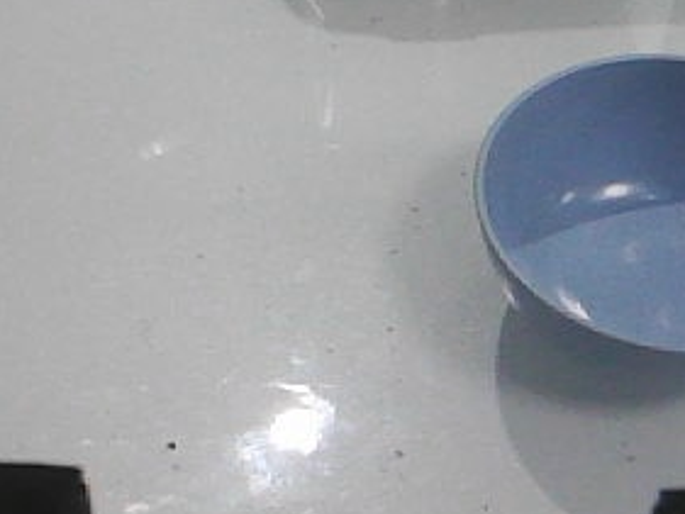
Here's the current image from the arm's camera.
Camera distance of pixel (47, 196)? roughly 19.1 inches
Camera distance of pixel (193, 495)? roughly 15.7 inches
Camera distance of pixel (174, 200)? roughly 19.0 inches
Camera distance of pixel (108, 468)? roughly 16.0 inches
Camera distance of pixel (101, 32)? roughly 21.6 inches
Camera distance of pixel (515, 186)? roughly 17.3 inches
